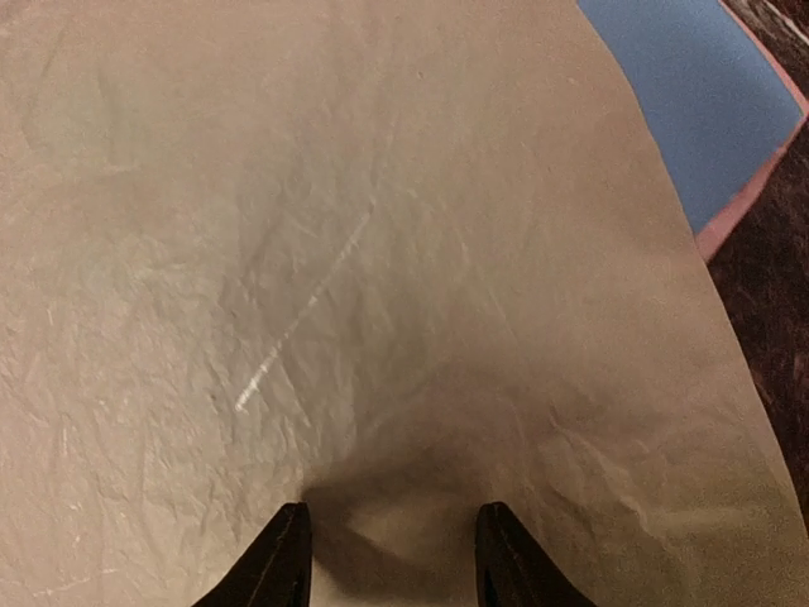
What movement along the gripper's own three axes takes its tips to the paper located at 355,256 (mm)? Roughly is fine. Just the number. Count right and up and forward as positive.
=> [-8, 58, 22]
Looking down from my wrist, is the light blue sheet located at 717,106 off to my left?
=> no
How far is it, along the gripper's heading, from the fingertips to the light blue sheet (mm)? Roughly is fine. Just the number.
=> 36
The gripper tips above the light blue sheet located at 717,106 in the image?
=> no
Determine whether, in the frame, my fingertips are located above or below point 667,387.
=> below
